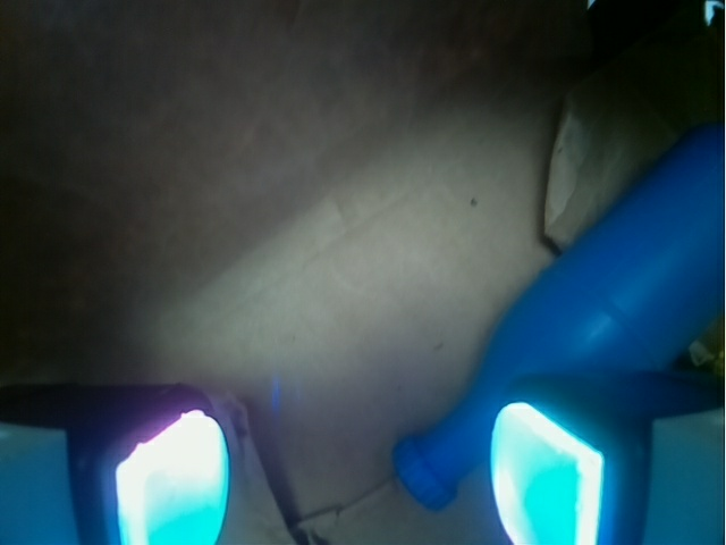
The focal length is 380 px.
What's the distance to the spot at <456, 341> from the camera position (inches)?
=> Approx. 4.0 inches
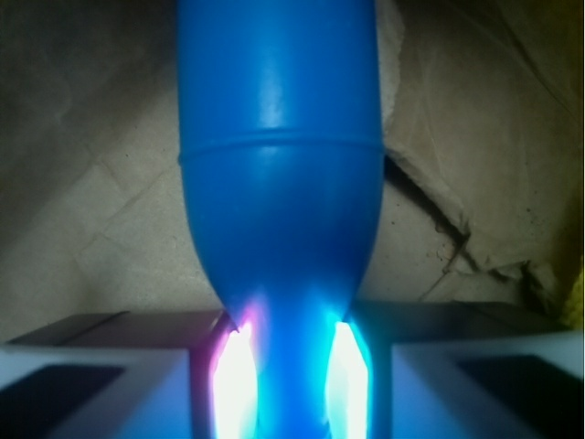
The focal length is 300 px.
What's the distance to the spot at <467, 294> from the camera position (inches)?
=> Approx. 2.9 inches
